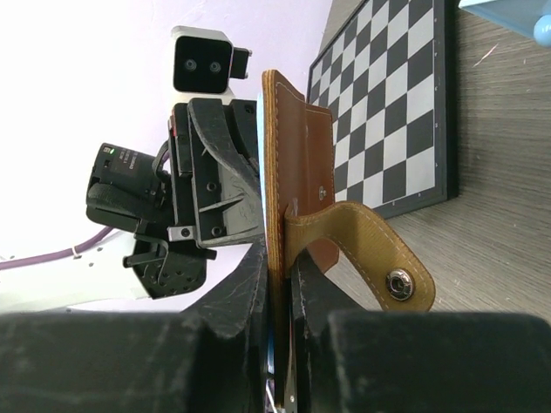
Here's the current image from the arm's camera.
Of the surface at (189, 248) and the surface at (192, 198), the camera is closer to the surface at (192, 198).
Between the surface at (114, 104) and the surface at (530, 213), the greater distance from the camera belongs to the surface at (114, 104).
Between the surface at (95, 193) and the surface at (518, 174), the object deeper in the scene is the surface at (95, 193).
Between the surface at (95, 193) and the surface at (114, 104), the distance is 443 millimeters.
The range from the camera to the surface at (113, 141) is 713 millimeters.
